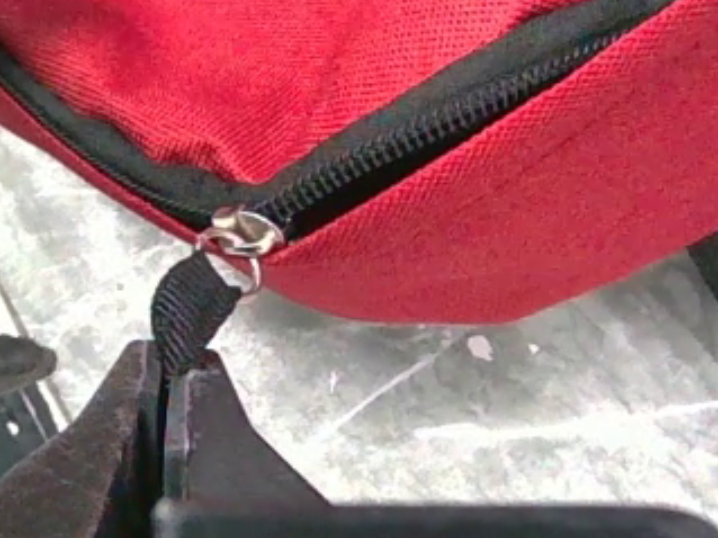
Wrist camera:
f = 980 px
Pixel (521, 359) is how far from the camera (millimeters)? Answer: 296
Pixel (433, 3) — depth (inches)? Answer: 6.2
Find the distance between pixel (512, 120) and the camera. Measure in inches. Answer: 5.5
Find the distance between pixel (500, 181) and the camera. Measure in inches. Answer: 6.0
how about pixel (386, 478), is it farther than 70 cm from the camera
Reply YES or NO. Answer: NO
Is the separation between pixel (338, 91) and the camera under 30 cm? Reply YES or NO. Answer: YES
